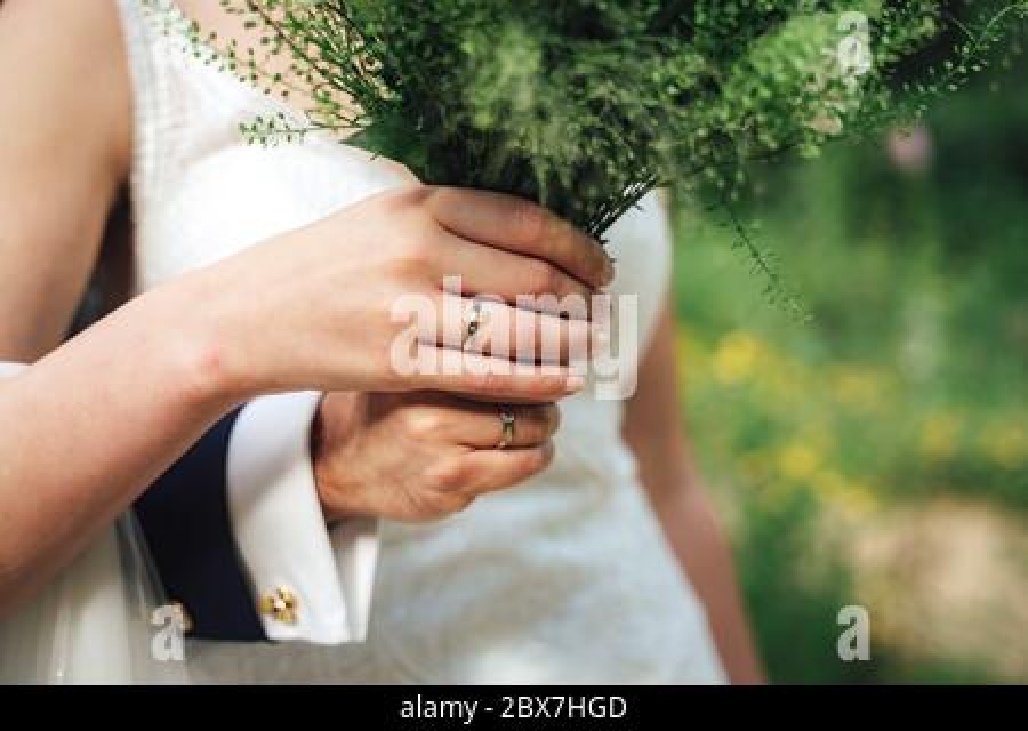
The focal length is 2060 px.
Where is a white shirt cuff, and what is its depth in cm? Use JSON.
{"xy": [295, 526], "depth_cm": 76.8}
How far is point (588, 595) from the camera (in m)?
0.907
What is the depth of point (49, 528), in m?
0.719
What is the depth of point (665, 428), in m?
1.000
